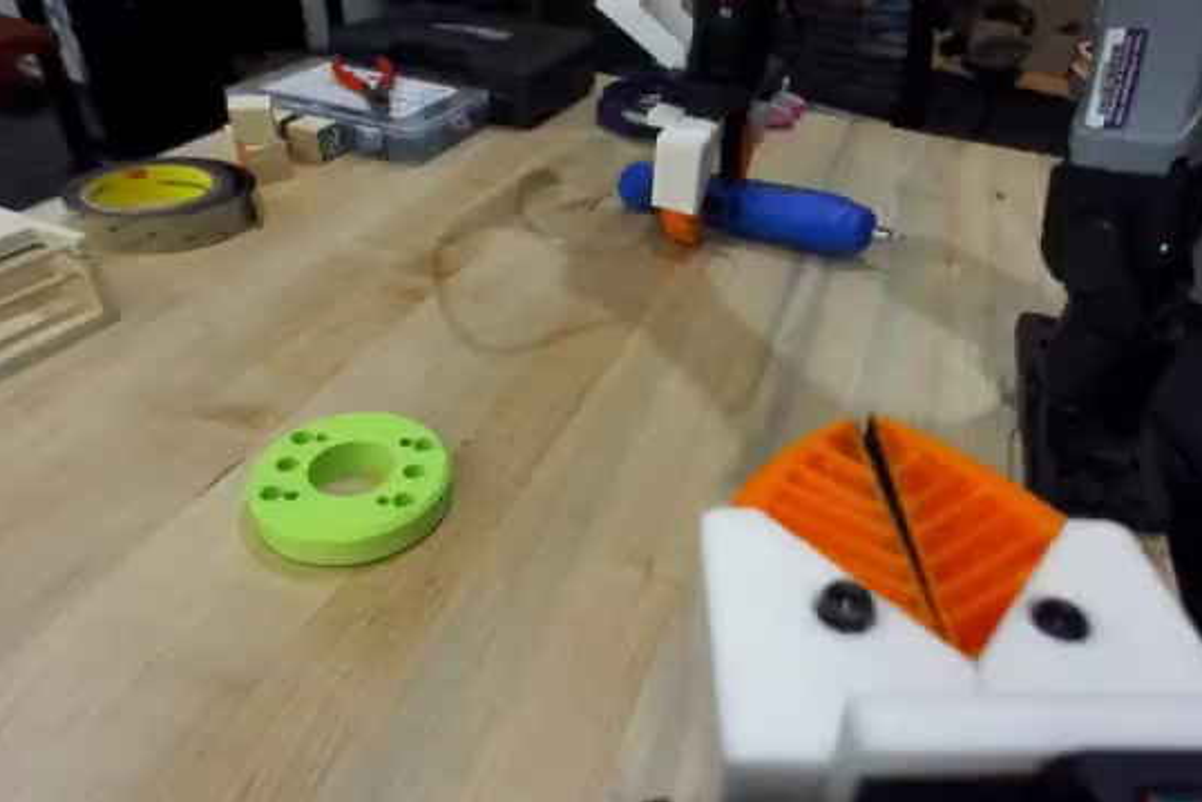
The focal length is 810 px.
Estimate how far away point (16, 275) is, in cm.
44.6
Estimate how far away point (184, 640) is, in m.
0.317
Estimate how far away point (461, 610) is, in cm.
34.0
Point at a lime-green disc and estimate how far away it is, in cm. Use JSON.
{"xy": [349, 481], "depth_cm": 39.1}
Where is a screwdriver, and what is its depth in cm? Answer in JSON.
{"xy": [816, 222], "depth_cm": 60.3}
